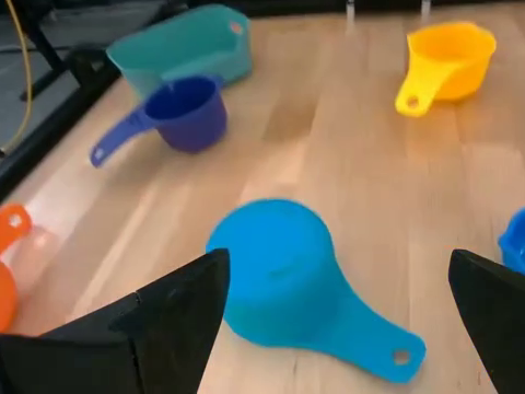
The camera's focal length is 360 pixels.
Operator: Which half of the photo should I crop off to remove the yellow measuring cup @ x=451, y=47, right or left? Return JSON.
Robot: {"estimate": "right"}
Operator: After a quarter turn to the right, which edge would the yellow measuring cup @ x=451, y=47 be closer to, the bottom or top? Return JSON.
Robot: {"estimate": "bottom"}
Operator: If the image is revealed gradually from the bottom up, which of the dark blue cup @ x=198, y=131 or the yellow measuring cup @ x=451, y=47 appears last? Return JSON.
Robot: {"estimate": "the yellow measuring cup"}
